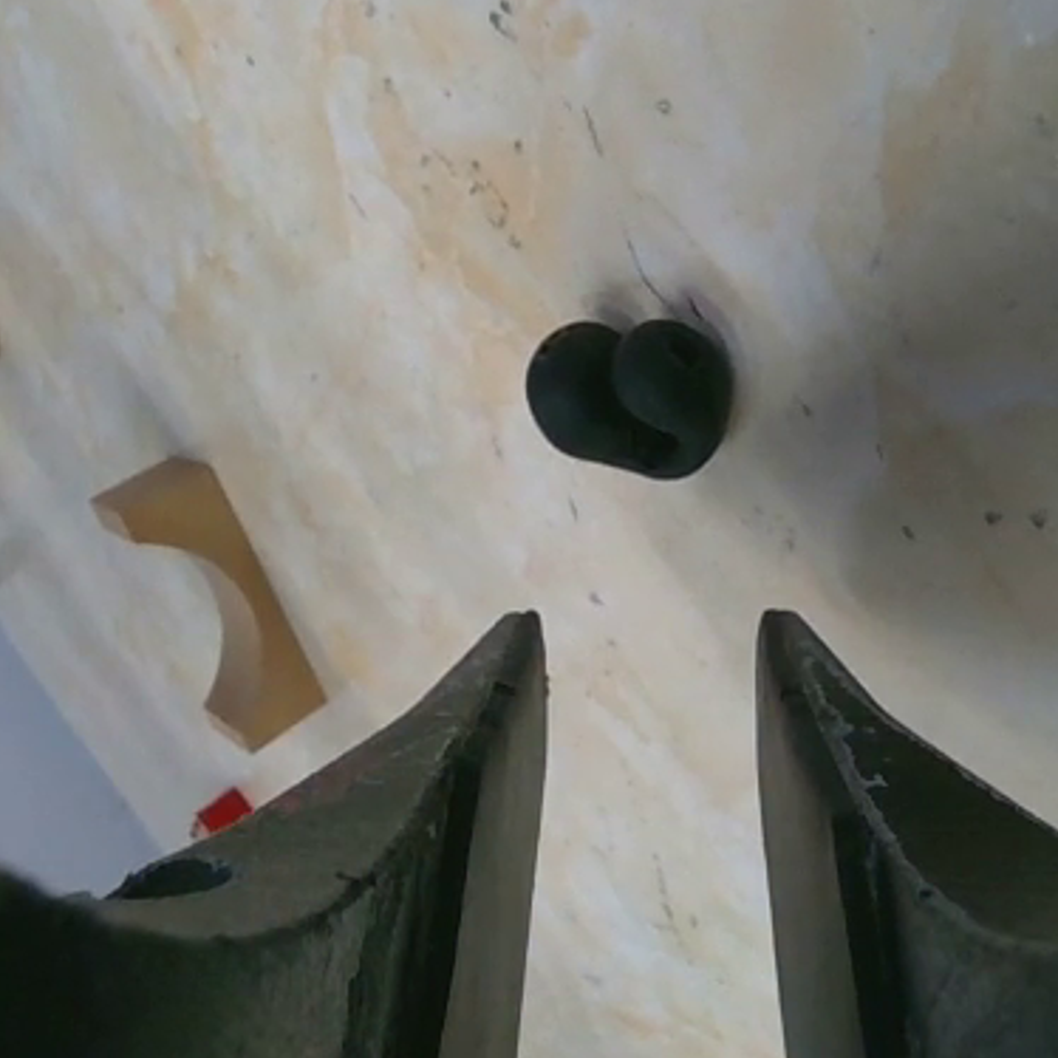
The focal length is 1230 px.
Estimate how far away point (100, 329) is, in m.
0.315
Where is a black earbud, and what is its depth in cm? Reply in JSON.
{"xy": [629, 394], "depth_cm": 14.7}
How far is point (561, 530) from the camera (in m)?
0.196
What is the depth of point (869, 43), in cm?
11.1
